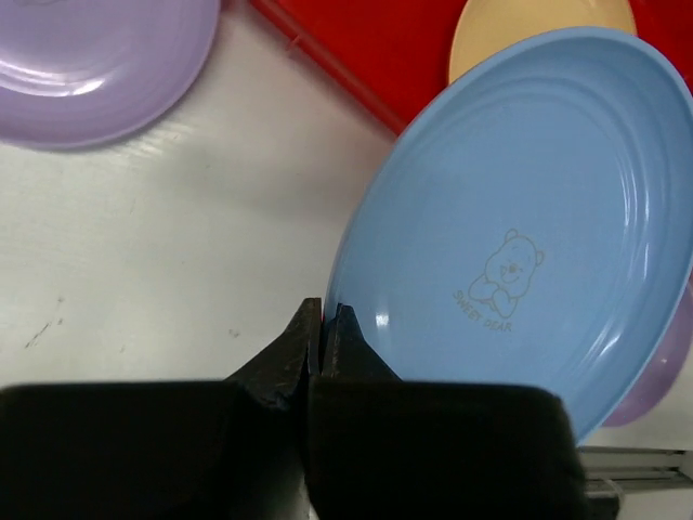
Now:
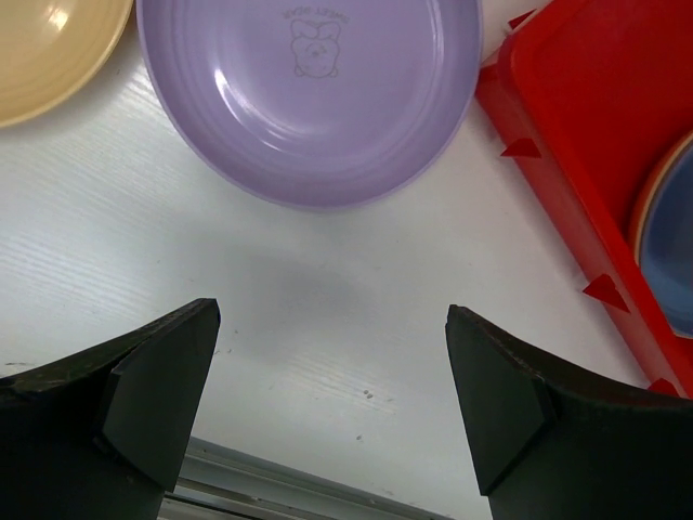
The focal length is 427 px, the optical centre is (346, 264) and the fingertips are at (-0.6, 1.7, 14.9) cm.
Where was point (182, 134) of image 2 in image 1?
out of view
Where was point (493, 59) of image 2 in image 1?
out of view
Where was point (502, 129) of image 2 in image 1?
[281, 26]
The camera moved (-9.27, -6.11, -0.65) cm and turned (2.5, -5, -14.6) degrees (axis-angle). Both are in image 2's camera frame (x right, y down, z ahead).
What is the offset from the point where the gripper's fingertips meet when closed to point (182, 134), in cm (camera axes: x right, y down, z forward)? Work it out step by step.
Same point in image 1: out of view, so can't triangulate
Depth ≈ 24.1 cm
Right of the camera = (x - centre x) * depth / focal length = (182 - 346) * 24.1 / 427 = -9.3 cm
Down from the camera = (y - centre y) * depth / focal length = (134 - 264) * 24.1 / 427 = -7.3 cm
Offset = (right, down, depth) - fingertips = (-9.3, -7.3, 24.1) - (-0.6, 1.7, 14.9) = (-8.7, -9.0, 9.2) cm
Between the fingers? no
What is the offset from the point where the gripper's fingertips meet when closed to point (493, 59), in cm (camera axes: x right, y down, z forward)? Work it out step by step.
Same point in image 1: out of view, so can't triangulate
Depth ≈ 26.5 cm
Right of the camera ≈ 9.2 cm
Down from the camera ≈ -12.9 cm
Offset = (right, down, depth) - fingertips = (9.2, -12.9, 26.5) - (-0.6, 1.7, 14.9) = (9.8, -14.6, 11.6) cm
Between the fingers? no
